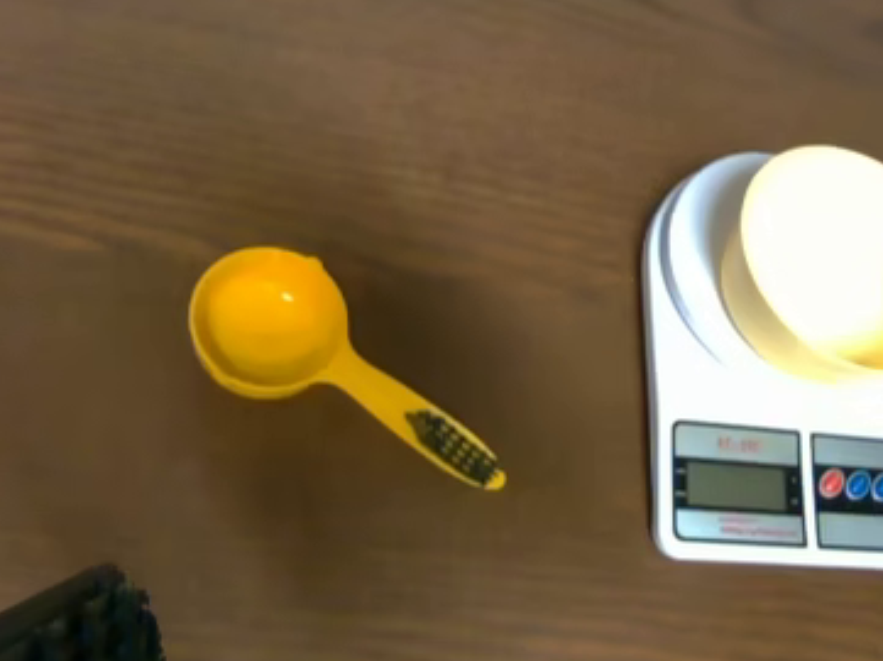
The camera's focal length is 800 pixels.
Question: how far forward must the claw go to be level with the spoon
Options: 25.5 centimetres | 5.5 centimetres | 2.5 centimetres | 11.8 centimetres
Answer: 25.5 centimetres

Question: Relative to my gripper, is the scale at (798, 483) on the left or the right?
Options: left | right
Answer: right

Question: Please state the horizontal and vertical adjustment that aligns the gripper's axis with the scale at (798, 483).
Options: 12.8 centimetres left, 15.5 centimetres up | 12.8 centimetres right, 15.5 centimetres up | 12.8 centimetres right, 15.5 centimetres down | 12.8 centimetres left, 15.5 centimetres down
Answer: 12.8 centimetres right, 15.5 centimetres down

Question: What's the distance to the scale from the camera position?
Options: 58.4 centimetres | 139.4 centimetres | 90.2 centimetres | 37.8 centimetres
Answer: 37.8 centimetres

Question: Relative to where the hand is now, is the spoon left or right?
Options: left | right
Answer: left

